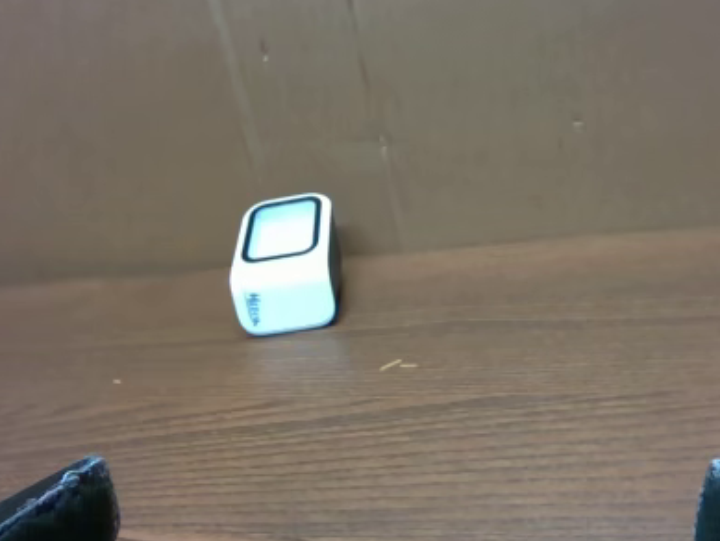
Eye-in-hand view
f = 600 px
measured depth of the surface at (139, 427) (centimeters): 46.4
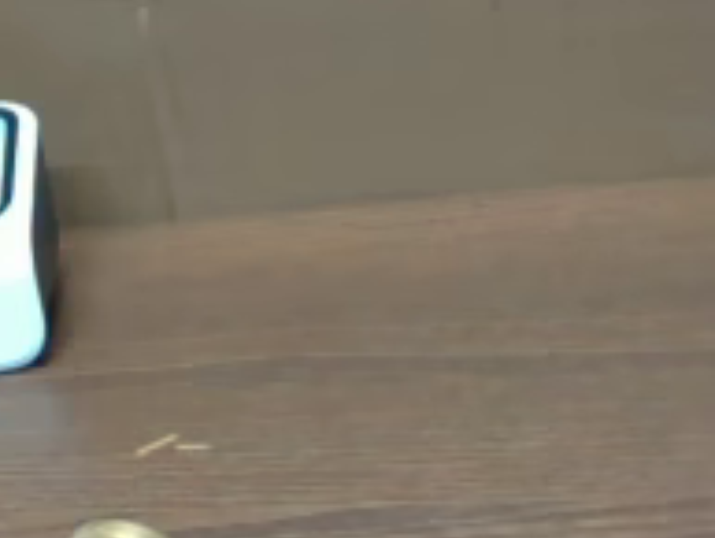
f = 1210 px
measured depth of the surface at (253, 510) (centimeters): 41.6
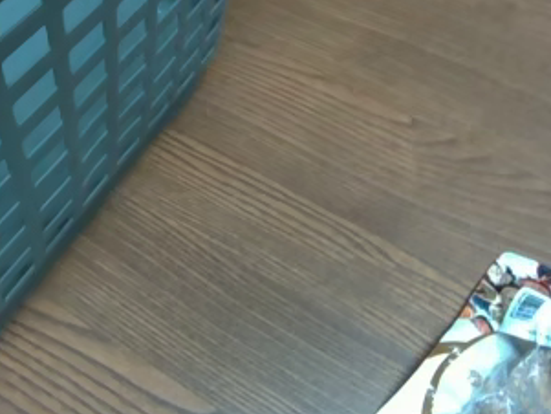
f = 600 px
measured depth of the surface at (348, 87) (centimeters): 50.9
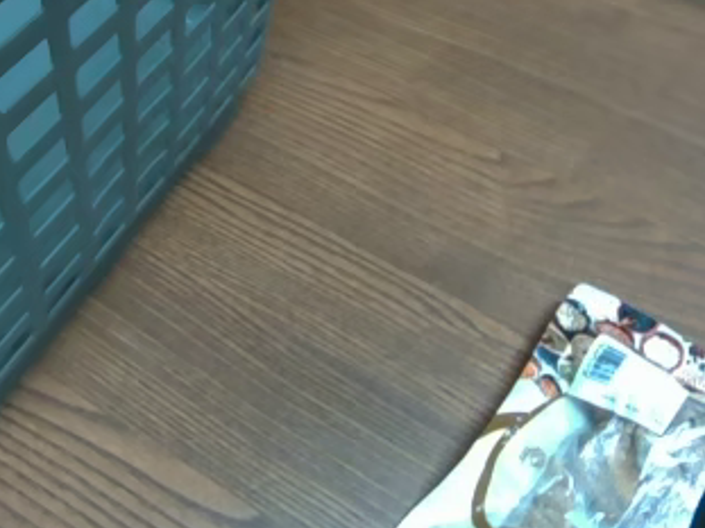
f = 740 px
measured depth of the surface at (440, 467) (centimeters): 36.9
